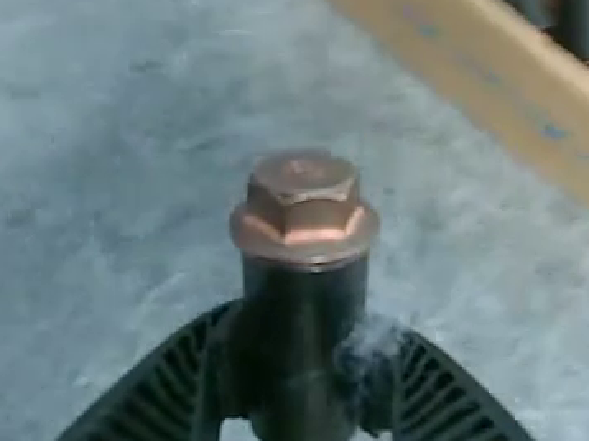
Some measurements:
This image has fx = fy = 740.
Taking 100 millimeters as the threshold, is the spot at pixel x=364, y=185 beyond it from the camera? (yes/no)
Yes.
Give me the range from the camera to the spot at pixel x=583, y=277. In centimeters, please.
Around 22.0 centimeters.
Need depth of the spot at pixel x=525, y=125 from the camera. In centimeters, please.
It's about 20.8 centimeters away.
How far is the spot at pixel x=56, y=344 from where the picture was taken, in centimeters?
The depth is 21.6 centimeters.
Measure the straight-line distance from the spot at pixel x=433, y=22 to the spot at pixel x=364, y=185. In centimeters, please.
About 5.4 centimeters, straight-line.
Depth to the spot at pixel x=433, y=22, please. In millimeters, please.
About 202 millimeters from the camera.
